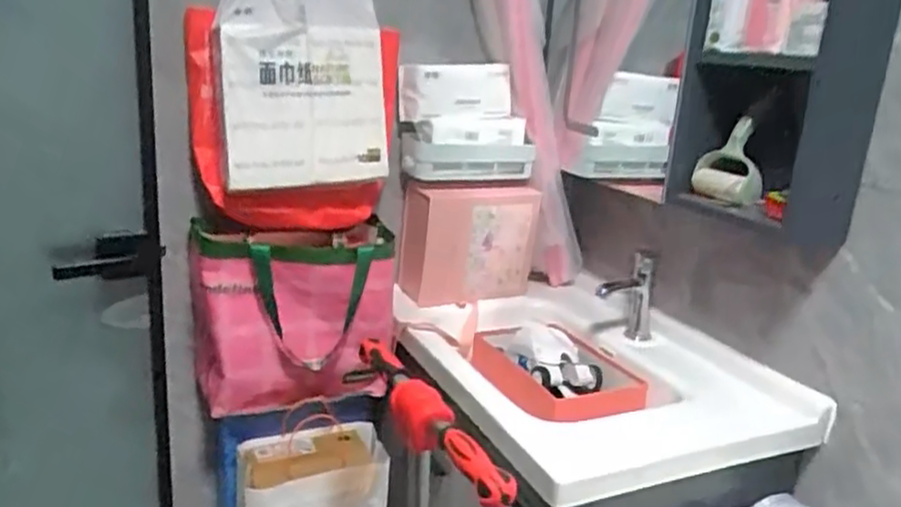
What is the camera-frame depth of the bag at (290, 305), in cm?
129.9
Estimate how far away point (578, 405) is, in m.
1.21
